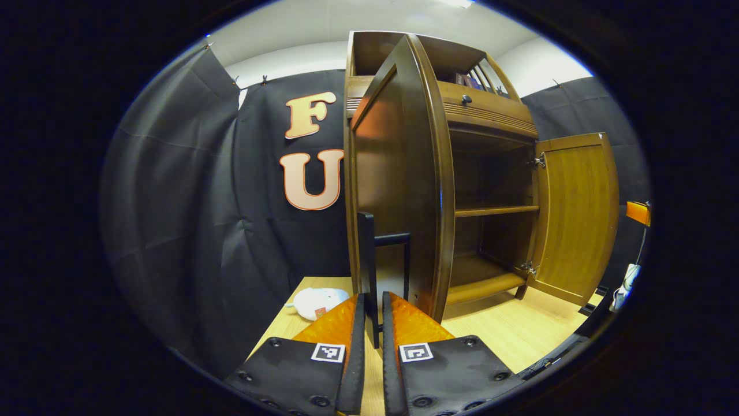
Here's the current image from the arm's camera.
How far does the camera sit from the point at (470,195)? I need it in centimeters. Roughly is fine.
Approximately 70 centimeters.
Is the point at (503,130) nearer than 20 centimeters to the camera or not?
No.
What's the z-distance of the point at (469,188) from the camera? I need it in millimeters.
Approximately 693 millimeters.
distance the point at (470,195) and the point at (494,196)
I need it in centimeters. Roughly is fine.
Approximately 11 centimeters.
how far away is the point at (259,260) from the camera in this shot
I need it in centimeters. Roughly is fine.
Approximately 77 centimeters.
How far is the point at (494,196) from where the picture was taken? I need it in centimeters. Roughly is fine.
Approximately 60 centimeters.
